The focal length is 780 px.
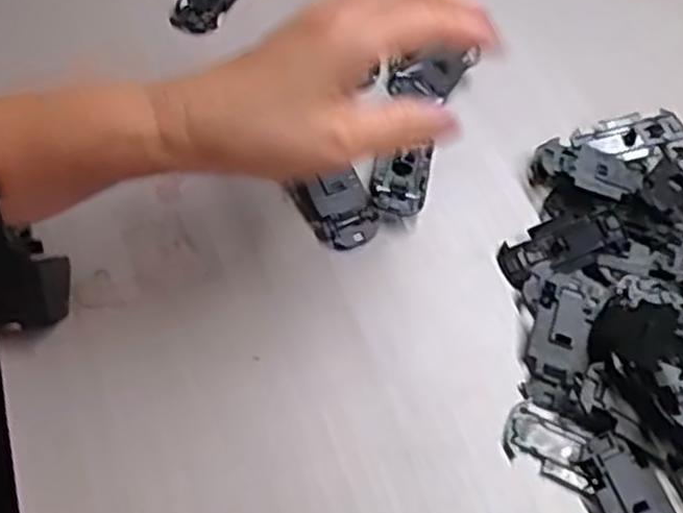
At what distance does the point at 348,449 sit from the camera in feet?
1.225

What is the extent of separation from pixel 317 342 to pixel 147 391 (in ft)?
0.274

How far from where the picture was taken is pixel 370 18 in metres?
0.321

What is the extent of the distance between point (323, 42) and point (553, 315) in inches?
7.27

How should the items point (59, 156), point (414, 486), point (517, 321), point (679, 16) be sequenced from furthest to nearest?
point (679, 16) > point (517, 321) > point (414, 486) > point (59, 156)

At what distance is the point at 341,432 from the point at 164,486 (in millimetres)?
82

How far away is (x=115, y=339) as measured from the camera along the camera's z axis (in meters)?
0.380

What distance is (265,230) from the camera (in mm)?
418

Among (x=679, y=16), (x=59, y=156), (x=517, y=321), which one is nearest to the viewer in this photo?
(x=59, y=156)

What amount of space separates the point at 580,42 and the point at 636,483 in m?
0.277

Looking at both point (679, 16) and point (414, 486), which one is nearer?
point (414, 486)

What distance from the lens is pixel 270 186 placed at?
0.425 meters

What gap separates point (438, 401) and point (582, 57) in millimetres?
253

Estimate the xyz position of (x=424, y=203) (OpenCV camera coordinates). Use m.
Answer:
(0.046, -0.030, 0.432)

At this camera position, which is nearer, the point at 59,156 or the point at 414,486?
the point at 59,156

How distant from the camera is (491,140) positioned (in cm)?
46.1

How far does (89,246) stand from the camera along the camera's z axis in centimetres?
41.0

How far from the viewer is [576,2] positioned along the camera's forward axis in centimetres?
52.6

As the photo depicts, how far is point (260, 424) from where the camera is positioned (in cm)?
37.4

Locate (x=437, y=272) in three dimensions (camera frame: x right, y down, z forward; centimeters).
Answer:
(5.0, 0.7, 42.0)

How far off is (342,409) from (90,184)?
15.6 centimetres

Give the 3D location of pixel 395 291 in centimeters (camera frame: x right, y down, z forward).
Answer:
(2.8, 1.7, 41.2)
